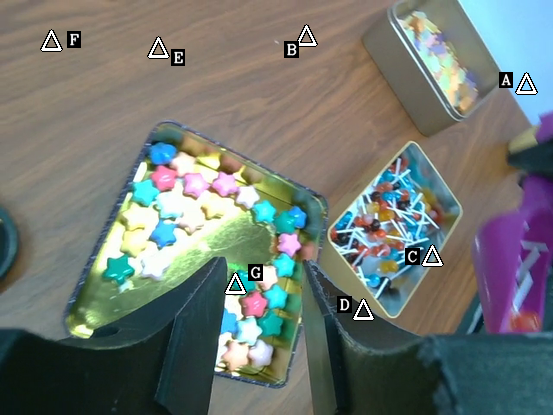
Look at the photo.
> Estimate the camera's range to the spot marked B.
44.0 cm
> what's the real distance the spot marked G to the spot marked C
23.7 cm
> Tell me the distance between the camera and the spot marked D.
9.0 cm
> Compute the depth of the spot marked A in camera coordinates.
68.1 cm
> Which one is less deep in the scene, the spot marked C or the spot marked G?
the spot marked G
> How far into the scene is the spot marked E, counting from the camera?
33.9 cm
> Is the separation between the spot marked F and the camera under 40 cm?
yes
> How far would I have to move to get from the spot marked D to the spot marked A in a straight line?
81.3 cm
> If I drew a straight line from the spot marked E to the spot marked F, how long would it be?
9.2 cm
